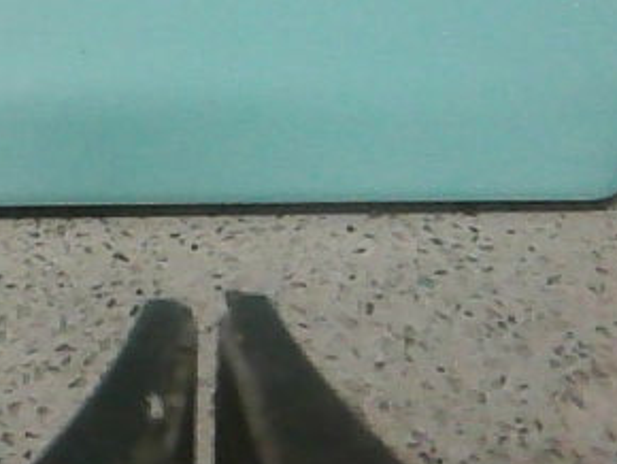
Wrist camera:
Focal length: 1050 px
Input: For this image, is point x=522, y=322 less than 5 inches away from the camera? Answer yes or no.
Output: No.
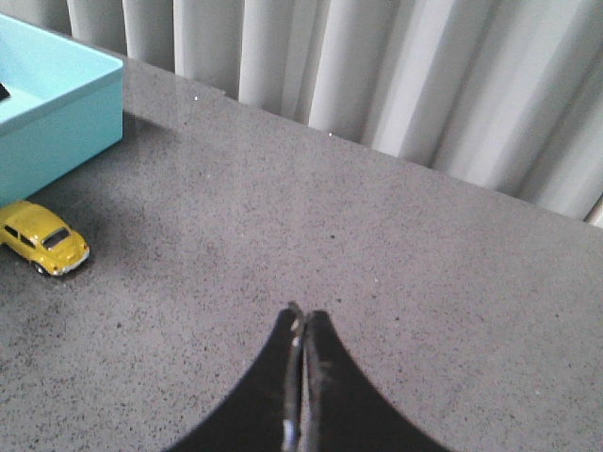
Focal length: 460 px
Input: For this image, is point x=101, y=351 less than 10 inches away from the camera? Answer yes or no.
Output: No.
